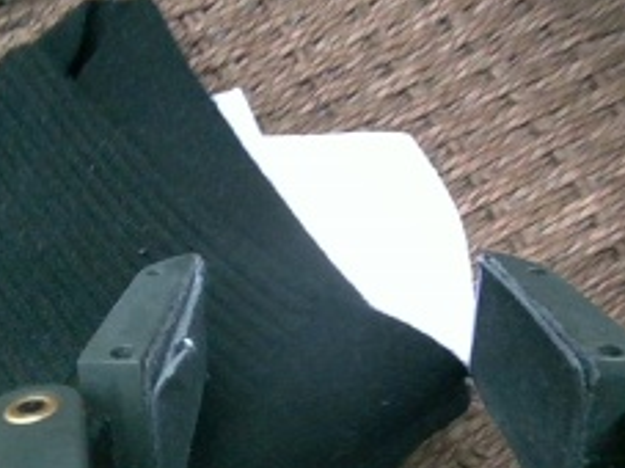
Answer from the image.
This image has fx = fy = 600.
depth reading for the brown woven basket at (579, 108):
0.205 m
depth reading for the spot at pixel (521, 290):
0.090 m
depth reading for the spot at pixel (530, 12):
0.213 m
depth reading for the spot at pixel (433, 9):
0.210 m
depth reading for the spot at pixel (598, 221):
0.194 m
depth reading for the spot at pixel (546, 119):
0.203 m
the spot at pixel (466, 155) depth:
0.196 m
